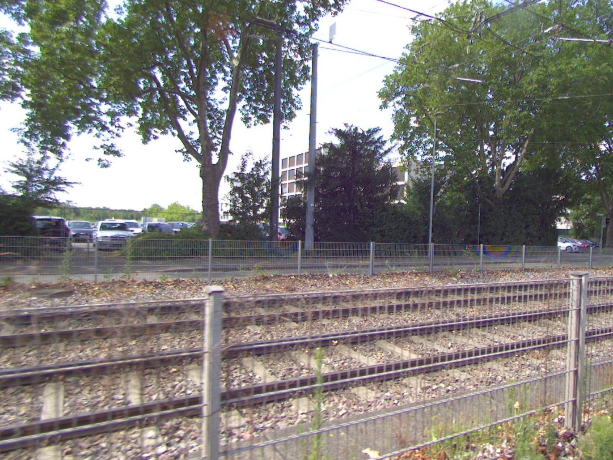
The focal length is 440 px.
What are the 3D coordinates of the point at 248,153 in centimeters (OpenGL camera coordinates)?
(-284, 367, -2256)

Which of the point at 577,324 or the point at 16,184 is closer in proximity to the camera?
the point at 577,324

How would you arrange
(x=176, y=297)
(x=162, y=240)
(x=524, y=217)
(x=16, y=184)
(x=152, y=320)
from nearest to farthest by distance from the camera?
(x=152, y=320) → (x=176, y=297) → (x=16, y=184) → (x=162, y=240) → (x=524, y=217)

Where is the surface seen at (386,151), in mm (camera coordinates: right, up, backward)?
(4623, 4301, -25032)

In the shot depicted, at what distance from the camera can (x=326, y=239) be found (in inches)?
950

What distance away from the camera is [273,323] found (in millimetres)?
7628

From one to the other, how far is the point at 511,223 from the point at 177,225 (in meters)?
23.2

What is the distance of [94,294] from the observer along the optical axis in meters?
9.77

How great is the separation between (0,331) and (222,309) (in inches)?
134

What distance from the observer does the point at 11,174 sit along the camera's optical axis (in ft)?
59.2

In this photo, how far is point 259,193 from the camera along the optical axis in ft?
75.5

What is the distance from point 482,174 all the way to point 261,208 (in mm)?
16214

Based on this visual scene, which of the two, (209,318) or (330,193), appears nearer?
(209,318)

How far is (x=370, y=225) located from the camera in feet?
83.1

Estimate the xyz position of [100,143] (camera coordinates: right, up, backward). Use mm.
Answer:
(-8709, 3516, -19778)

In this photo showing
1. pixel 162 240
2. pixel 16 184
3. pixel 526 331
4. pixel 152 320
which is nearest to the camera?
pixel 526 331

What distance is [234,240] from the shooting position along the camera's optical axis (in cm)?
2195

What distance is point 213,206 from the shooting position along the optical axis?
21791mm

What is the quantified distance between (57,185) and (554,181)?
36114 mm

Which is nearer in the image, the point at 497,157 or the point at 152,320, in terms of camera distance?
the point at 152,320

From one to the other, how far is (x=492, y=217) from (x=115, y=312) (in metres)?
28.1

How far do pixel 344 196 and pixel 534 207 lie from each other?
17079 millimetres

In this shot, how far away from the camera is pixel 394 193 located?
2570 cm
